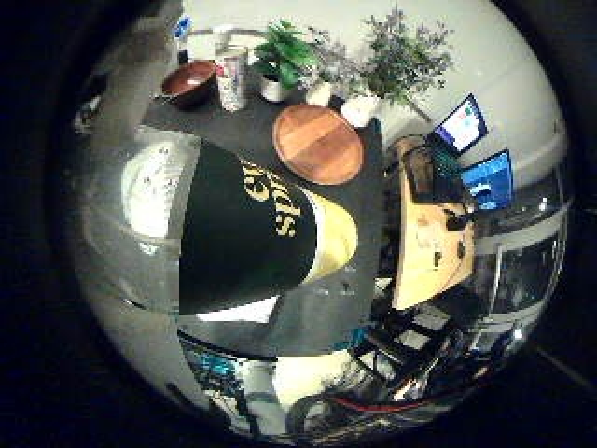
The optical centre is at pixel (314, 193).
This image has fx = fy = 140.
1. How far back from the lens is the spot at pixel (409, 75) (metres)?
0.238 m
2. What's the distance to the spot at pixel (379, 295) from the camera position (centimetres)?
117.7 cm
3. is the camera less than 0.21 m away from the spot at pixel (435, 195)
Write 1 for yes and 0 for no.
0
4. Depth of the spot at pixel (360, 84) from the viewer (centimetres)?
28.7 cm
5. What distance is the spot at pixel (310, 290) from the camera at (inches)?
11.3 in
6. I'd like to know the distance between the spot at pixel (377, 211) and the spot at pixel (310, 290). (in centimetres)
29.6 cm
